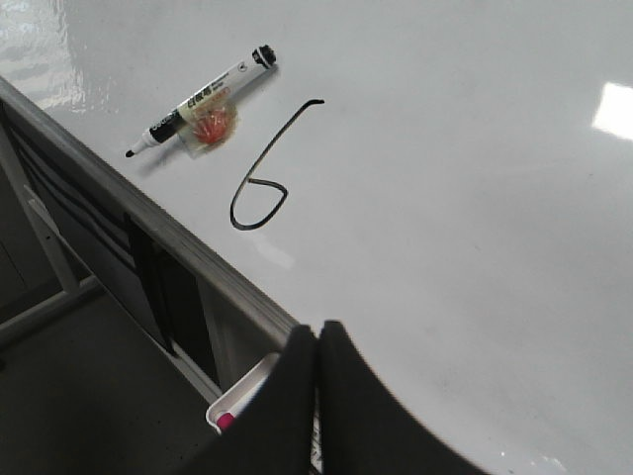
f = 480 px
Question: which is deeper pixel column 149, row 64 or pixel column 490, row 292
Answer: Pixel column 149, row 64

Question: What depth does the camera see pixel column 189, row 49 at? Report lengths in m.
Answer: 0.409 m

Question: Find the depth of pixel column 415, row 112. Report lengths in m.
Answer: 0.297 m

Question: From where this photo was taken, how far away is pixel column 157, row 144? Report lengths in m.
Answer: 0.377 m

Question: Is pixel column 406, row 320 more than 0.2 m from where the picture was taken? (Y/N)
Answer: Y

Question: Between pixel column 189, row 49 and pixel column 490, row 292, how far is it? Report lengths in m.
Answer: 0.310 m

